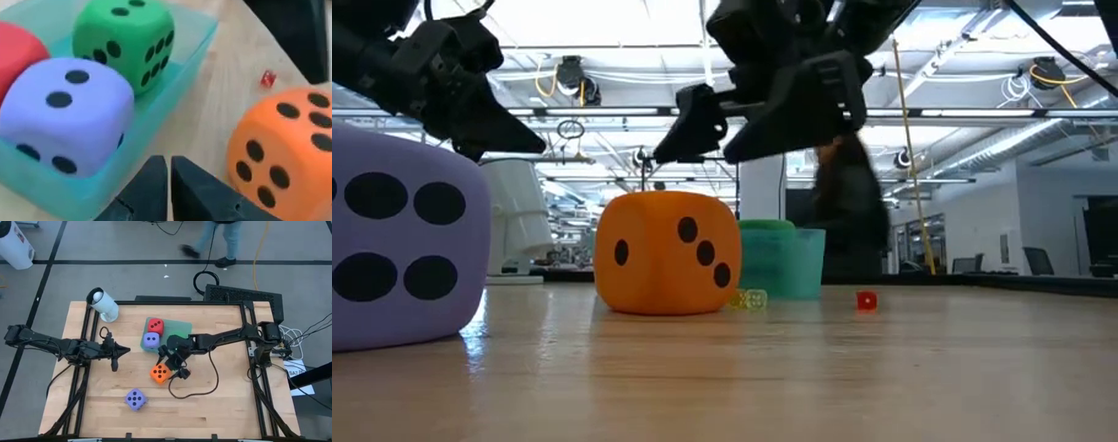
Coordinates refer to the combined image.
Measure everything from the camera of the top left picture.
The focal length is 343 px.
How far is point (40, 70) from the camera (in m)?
0.241
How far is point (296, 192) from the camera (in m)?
0.218
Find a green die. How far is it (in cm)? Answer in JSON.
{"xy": [124, 31], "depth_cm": 30.1}
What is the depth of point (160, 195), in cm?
7.7
